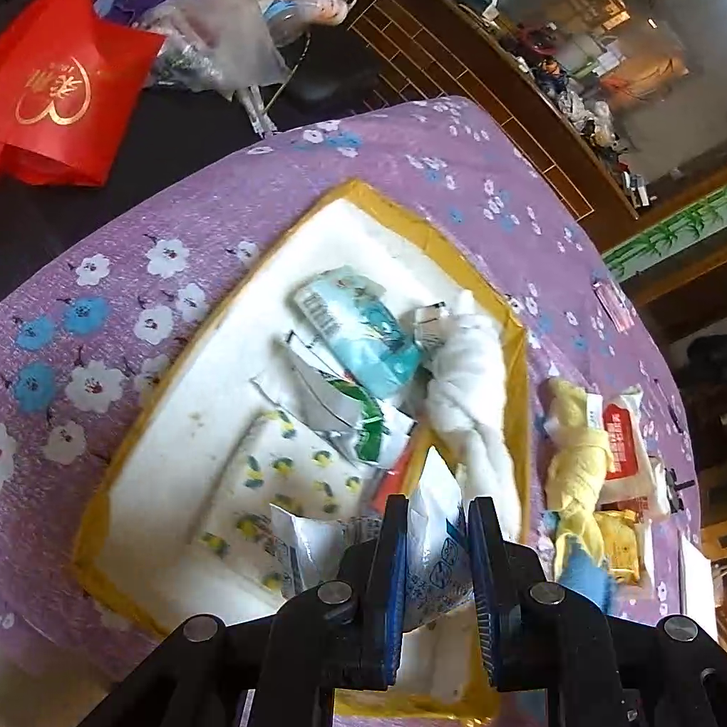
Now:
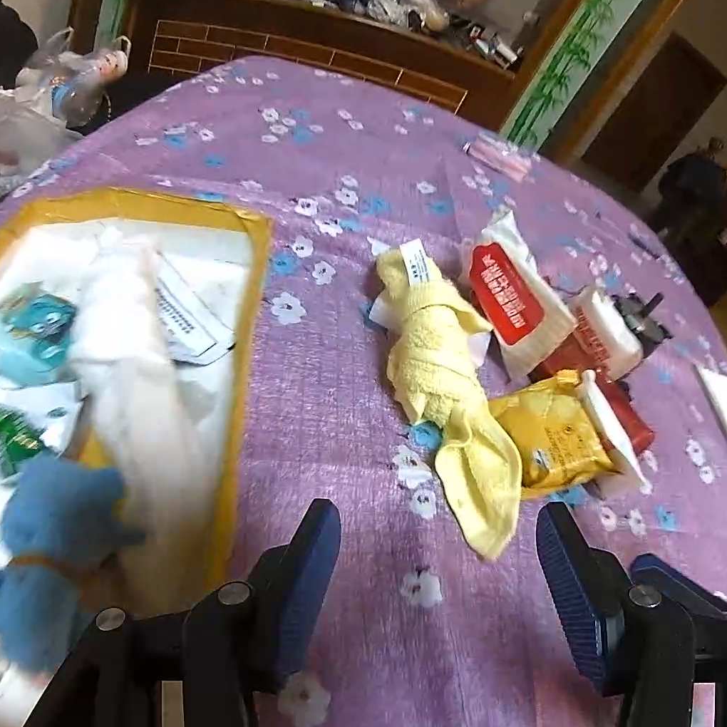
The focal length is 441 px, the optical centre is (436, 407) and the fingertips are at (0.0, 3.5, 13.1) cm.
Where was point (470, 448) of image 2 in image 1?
[576, 539]
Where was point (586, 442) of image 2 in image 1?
[632, 560]
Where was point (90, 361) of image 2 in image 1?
[467, 414]
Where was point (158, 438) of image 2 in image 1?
[508, 496]
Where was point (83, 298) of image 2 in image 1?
[465, 357]
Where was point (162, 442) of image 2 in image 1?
[508, 499]
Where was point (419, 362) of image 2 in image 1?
[580, 479]
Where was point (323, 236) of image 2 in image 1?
[528, 344]
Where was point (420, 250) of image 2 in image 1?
[599, 404]
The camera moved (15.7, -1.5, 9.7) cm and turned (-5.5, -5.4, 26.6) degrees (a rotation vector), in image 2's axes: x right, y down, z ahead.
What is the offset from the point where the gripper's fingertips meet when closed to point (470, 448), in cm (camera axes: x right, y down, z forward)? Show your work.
Match in image 1: (576, 539)
Lens distortion: too large to triangulate
Estimated depth ~ 23.2 cm
Right of the camera = (x - centre x) * depth / focal length = (470 - 436) * 23.2 / 441 = 1.8 cm
Down from the camera = (y - centre y) * depth / focal length = (448 - 407) * 23.2 / 441 = 2.2 cm
From the fingertips = (right, down, depth) - fingertips = (1.8, 2.2, 23.2) - (0.0, 3.5, 13.1) = (1.8, -1.3, 10.1) cm
Between the fingers? no
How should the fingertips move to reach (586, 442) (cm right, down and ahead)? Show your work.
Match in image 1: (632, 560)
Lens distortion: too large to triangulate
Estimated depth ~ 23.9 cm
Right of the camera ~ 8.5 cm
Down from the camera ~ 2.0 cm
From the fingertips = (right, down, depth) - fingertips = (8.5, 2.0, 23.9) - (0.0, 3.5, 13.1) = (8.5, -1.5, 10.8) cm
Between the fingers? no
